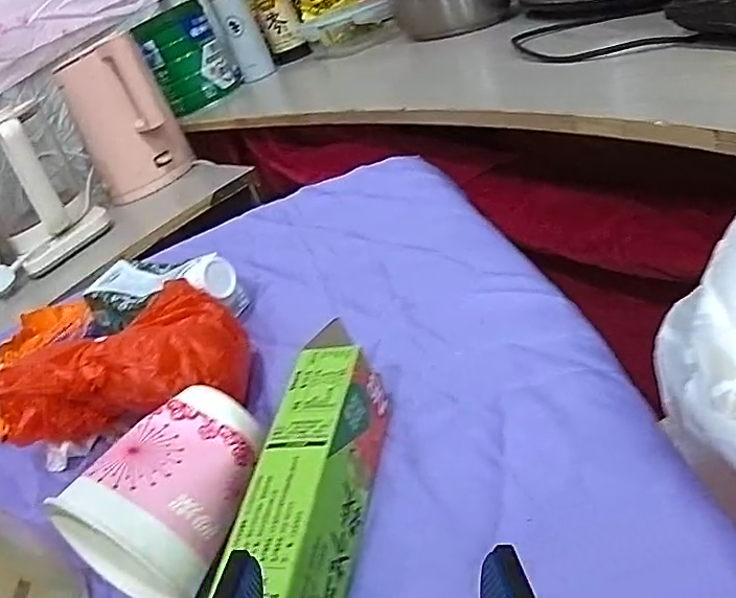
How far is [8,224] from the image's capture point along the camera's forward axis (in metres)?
0.820

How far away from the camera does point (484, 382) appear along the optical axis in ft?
0.985

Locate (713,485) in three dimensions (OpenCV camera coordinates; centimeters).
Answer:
(13.3, 6.7, 21.5)

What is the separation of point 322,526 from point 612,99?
0.400 metres

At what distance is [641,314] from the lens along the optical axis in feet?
1.902

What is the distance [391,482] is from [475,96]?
41.1 centimetres

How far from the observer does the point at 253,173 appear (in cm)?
82.6

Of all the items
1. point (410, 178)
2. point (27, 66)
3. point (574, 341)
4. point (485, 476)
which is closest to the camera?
point (485, 476)

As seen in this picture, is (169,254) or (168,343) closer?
(168,343)

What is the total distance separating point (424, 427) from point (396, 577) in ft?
0.260

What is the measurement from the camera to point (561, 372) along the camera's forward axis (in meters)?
0.289

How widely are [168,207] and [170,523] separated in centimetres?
65.9

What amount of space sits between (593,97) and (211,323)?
1.131 feet

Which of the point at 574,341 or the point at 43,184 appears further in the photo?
the point at 43,184

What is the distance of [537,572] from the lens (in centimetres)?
20.7

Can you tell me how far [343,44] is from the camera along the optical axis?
1.022 metres

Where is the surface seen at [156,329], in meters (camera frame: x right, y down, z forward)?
(-0.108, 0.014, 0.320)

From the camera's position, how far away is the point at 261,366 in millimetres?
367

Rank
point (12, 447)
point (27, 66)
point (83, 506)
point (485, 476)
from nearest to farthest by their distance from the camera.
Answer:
point (83, 506)
point (485, 476)
point (12, 447)
point (27, 66)

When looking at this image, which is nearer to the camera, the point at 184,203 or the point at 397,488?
the point at 397,488

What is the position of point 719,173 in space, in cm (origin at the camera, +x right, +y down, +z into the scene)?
(29.9, -11.9, 49.4)

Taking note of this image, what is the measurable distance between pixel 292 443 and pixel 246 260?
0.278m

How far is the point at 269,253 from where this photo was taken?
49.9cm
